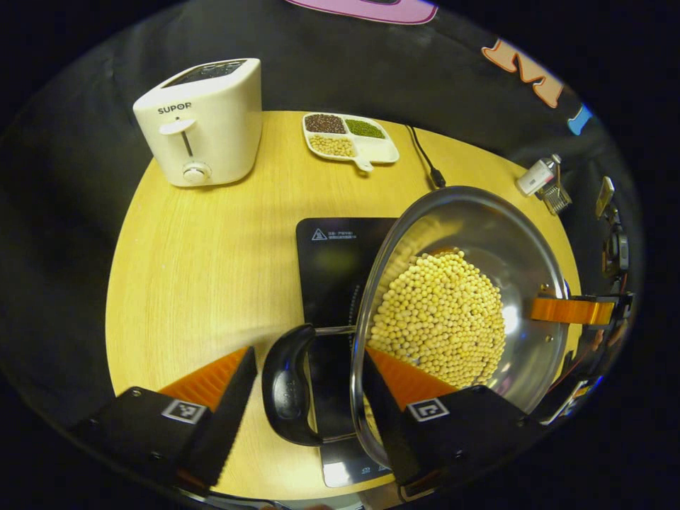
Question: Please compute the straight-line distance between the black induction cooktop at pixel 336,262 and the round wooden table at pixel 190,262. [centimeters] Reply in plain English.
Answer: The segment joining the black induction cooktop at pixel 336,262 and the round wooden table at pixel 190,262 has a length of 15.1 centimetres.

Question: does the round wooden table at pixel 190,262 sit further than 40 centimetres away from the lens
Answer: no

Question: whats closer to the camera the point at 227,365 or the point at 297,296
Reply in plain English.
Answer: Between the point at 297,296 and the point at 227,365, the nearer to the camera turns out to be the point at 227,365.

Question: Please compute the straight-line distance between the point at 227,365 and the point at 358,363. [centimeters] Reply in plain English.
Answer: A straight line from the point at 227,365 to the point at 358,363 would be 7.7 centimetres long.

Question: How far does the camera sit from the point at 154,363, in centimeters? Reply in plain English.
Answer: The estimated depth of the point at 154,363 from the camera is 14.2 centimetres.

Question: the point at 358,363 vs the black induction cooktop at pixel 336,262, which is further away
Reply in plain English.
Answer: Of the point at 358,363 and the black induction cooktop at pixel 336,262, the more distant from the viewpoint is the black induction cooktop at pixel 336,262.

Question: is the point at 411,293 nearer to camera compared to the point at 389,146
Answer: yes

